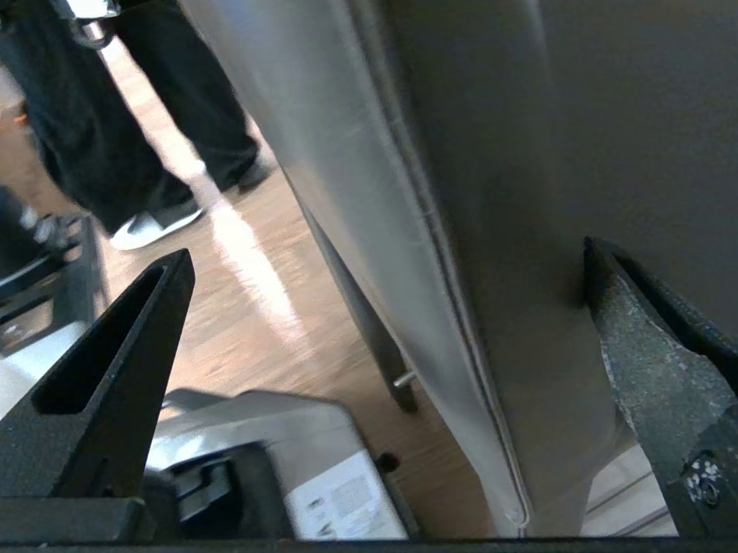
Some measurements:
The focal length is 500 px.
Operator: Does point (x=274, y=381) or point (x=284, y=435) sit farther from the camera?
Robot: point (x=274, y=381)
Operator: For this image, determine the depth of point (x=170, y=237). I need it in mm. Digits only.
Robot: 1334
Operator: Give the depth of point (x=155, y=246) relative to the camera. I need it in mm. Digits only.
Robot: 1317
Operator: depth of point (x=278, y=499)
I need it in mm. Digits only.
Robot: 492
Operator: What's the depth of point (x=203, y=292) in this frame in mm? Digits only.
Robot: 1146
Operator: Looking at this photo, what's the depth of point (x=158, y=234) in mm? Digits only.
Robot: 1308
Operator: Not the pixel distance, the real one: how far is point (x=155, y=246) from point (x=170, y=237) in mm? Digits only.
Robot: 45
